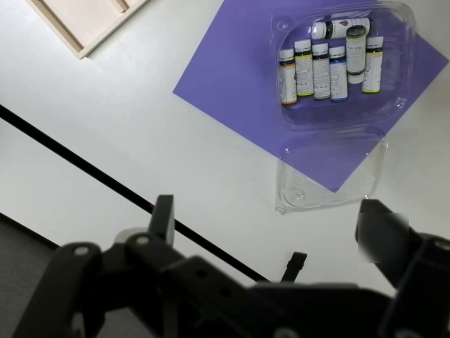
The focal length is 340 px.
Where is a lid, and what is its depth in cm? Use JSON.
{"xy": [325, 155], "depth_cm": 56.5}
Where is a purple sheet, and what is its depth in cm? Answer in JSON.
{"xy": [227, 81], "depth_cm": 51.4}
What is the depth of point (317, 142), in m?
0.555
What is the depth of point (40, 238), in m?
0.640
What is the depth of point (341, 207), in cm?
60.7
